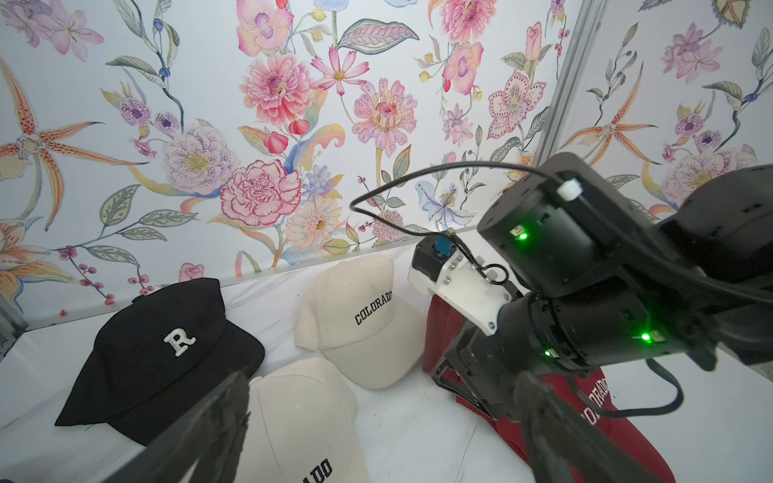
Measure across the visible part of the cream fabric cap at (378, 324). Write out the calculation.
Real size ≈ 20.5 cm
Edges: (312, 283), (422, 352)
Size in pixels = √((422 − 312)² + (352 − 283)²) = 130 px
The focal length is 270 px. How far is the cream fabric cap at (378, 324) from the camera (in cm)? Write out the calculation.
Distance from the camera = focal length × real size / size in pixels = 270 × 20.5 / 130 = 42.6 cm
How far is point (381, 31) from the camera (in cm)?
50.9
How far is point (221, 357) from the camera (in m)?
0.399
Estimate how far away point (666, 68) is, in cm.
53.6
